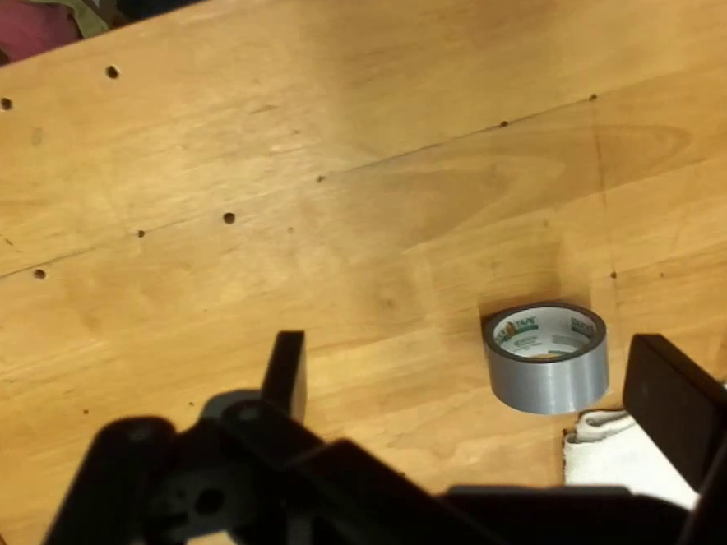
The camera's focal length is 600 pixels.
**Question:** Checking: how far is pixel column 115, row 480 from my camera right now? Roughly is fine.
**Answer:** 4 inches

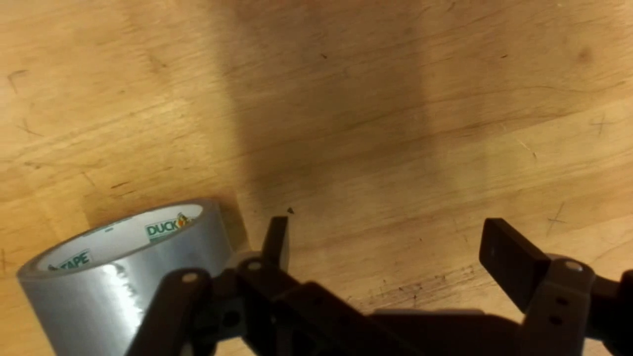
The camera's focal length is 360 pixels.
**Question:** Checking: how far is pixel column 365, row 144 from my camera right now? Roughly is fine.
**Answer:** 9 inches

